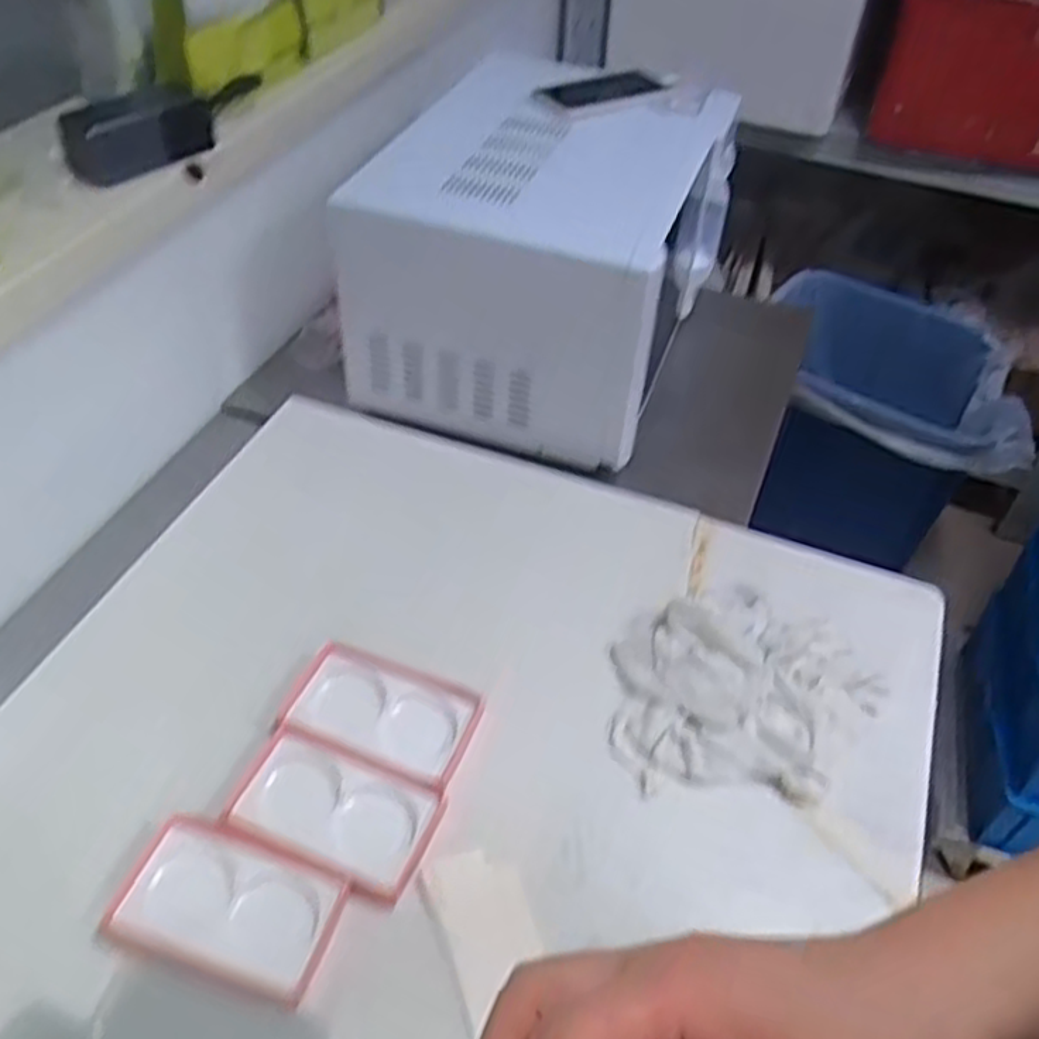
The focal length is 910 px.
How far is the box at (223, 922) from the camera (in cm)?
62.0
